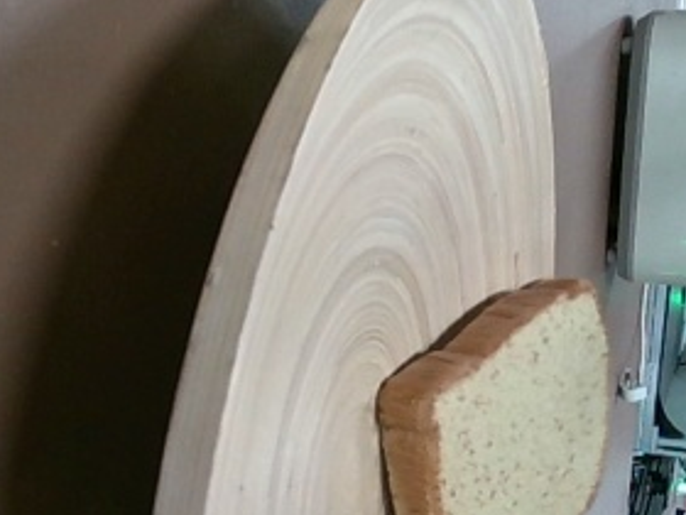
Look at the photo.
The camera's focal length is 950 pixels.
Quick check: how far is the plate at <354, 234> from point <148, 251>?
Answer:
The 3D distance between the plate at <354, 234> and point <148, 251> comes to 69 mm.
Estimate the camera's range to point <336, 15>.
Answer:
Point <336, 15> has a depth from the camera of 169 mm.
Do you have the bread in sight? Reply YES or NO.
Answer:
YES
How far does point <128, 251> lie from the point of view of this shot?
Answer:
From the lens, point <128, 251> is about 179 mm away.
